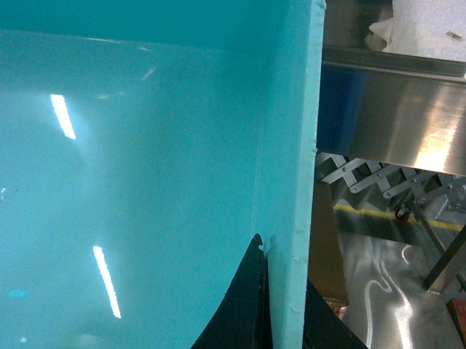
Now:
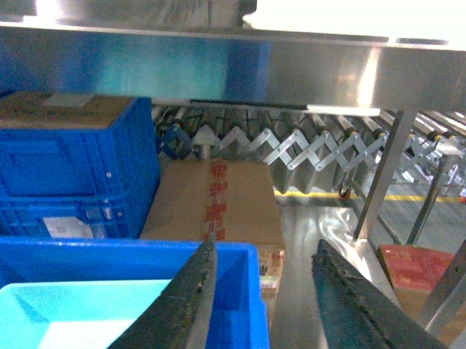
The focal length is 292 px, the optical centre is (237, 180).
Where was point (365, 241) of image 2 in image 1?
[437, 294]
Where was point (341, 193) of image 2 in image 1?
[397, 214]
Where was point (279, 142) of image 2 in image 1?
[346, 161]
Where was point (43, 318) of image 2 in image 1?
out of view
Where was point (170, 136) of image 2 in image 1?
hidden
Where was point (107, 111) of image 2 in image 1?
hidden
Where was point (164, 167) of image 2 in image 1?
hidden
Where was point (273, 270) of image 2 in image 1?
hidden
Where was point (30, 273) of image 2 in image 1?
hidden
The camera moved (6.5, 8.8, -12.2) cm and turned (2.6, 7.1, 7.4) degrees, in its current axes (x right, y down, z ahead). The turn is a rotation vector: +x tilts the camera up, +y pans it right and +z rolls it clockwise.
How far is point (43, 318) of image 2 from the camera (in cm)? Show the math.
Same point in image 1: out of view, so can't triangulate
Depth by eye: about 53.0 cm
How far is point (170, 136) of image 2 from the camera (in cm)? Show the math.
Same point in image 1: hidden, so can't triangulate
Depth by eye: about 111.9 cm
